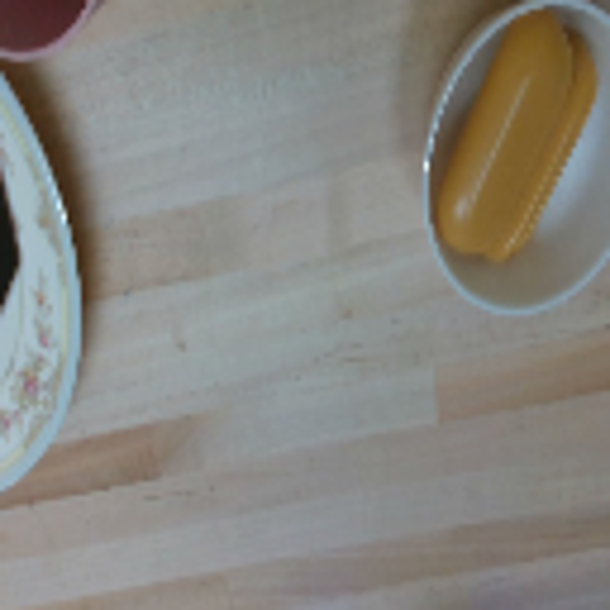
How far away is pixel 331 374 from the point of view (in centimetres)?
38.2

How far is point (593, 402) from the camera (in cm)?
39.2

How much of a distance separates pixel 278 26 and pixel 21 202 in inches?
6.38

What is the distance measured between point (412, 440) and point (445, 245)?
5.00 inches

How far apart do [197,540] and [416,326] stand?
0.641ft

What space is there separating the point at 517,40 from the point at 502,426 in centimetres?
19.3

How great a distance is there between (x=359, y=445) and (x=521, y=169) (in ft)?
0.571

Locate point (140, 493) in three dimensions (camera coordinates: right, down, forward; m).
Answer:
(-0.114, 0.098, 0.410)

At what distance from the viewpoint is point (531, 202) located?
0.316 m

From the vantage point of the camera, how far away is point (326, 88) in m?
0.322

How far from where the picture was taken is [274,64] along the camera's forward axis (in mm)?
318

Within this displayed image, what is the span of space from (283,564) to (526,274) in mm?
235

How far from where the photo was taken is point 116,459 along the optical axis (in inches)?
15.77

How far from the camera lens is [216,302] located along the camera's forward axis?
364 millimetres

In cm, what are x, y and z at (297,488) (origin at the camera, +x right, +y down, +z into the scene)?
(-0.6, 9.7, 41.2)

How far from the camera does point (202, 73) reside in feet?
1.046

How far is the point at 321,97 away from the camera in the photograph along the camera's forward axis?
324mm

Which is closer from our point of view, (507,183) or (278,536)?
(507,183)

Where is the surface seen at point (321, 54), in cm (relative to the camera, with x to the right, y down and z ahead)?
(0.8, -10.0, 31.7)
